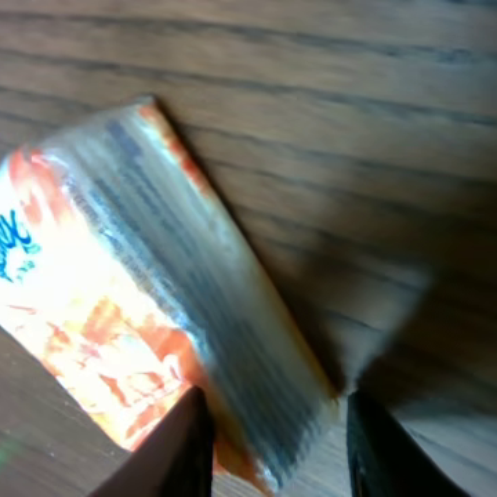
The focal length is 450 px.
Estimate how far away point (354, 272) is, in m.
0.08
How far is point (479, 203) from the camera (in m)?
0.07
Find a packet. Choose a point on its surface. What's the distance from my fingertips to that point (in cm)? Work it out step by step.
Where the fingertips would meet: pixel (291, 411), depth ≈ 9.5 cm
Packet: pixel (101, 257), depth ≈ 7.0 cm
Forward = object depth − fingertip depth = 7.0 − 9.5 = -2.5 cm
Right of the fingertips ≈ -3.0 cm
Down from the fingertips ≈ -3.3 cm
Distance = √(forward² + right² + down²) = √((-2.5)² + (-3.0)² + (-3.3)²) = 5.1 cm
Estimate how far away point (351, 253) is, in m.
0.08
